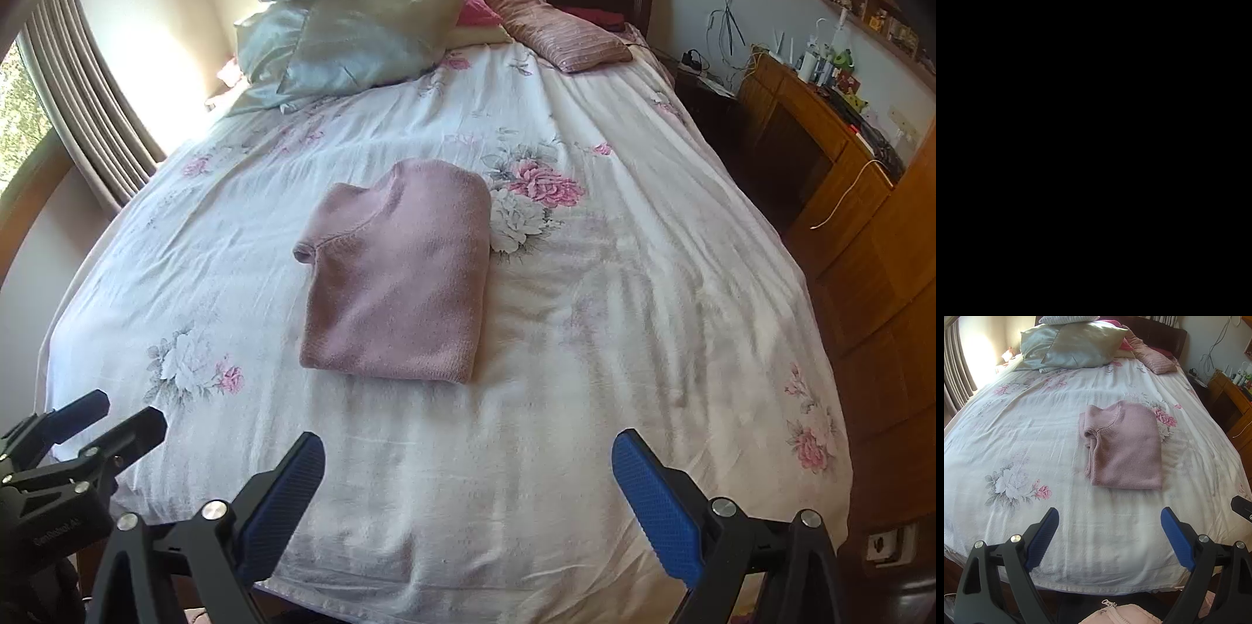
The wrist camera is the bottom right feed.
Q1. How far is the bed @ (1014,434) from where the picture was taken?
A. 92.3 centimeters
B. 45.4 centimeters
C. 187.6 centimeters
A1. B

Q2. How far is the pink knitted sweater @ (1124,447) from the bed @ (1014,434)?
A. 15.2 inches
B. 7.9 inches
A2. A

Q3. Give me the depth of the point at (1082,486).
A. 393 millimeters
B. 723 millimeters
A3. A

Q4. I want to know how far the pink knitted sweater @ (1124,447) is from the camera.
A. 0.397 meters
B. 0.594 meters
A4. A

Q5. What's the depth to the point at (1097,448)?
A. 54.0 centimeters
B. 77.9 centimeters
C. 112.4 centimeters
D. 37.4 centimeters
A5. D

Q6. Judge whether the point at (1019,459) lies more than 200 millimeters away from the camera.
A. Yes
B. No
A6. A

